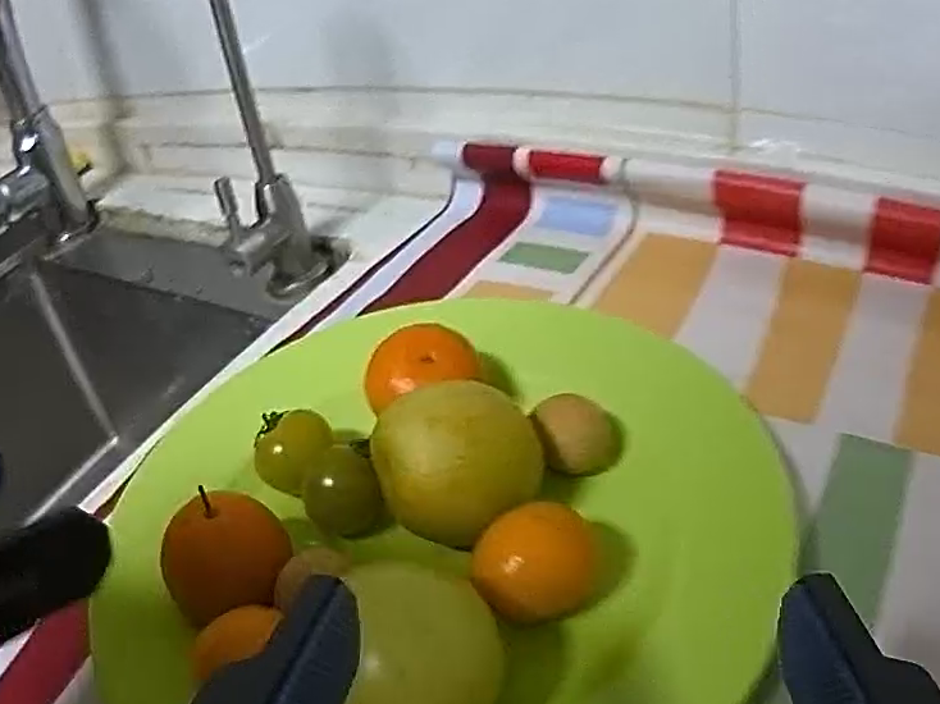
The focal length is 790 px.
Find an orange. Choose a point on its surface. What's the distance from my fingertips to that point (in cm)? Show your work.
Where the fingertips would meet: at (574, 591), depth ≈ 12.9 cm
Orange: at (539, 557), depth ≈ 20.1 cm
Ahead = object depth − fingertip depth = 20.1 − 12.9 = 7.2 cm
Right of the fingertips ≈ -0.8 cm
Down from the fingertips ≈ 1.1 cm
Distance = √(ahead² + right² + down²) = √(7.2² + (-0.8)² + 1.1²) = 7.3 cm
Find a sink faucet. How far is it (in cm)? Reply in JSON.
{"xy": [275, 246], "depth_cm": 39.6}
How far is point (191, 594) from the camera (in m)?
0.201
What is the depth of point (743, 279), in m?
0.349
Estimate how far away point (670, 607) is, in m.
0.207
